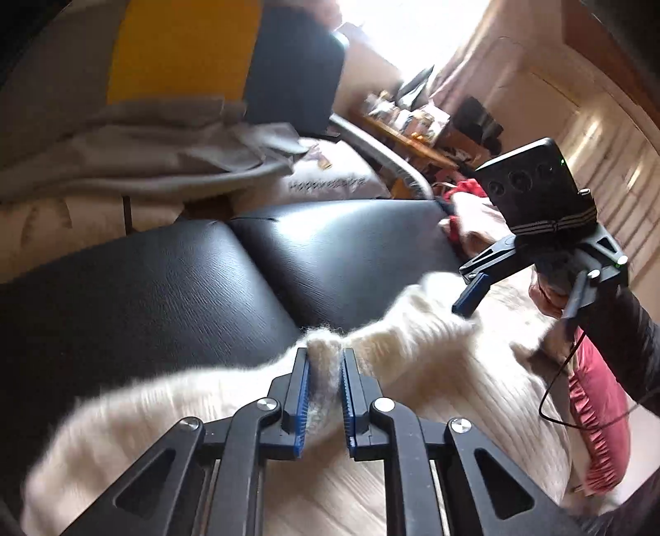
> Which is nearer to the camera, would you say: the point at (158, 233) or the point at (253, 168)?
The point at (158, 233).
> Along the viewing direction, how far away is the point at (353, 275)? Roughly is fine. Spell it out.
Two hundred fifty-nine millimetres.
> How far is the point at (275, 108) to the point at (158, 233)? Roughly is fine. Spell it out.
Six hundred forty millimetres.
